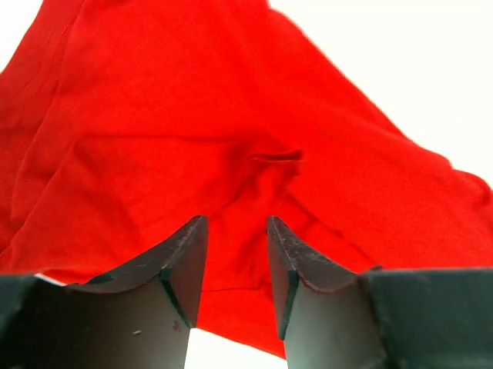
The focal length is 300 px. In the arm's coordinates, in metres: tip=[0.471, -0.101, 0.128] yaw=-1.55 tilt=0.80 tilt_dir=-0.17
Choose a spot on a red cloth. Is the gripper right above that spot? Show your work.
Red cloth: pixel (151, 114)
Spot straight below the gripper: (219, 196)
Gap right in the picture ≈ -0.052 m
Gap up in the picture ≈ 0.065 m
Picture right, in the arm's axes = (cos(yaw), sin(yaw)) = (cos(-1.55), sin(-1.55)) = (0.021, -1.000)
Picture up, in the arm's axes = (-sin(yaw), cos(yaw)) = (1.000, 0.021)
Move = gap right × picture right + gap up × picture up = -0.052 × (0.021, -1.000) + 0.065 × (1.000, 0.021) = (0.064, 0.053) m
Target = tip + move = (0.471, -0.101) + (0.064, 0.053) = (0.535, -0.048) m
Length of the move = √(0.064² + 0.053²) = 0.083 m
Lined up (within 0.02 m)? 0.083 ≥ 0.02, so no
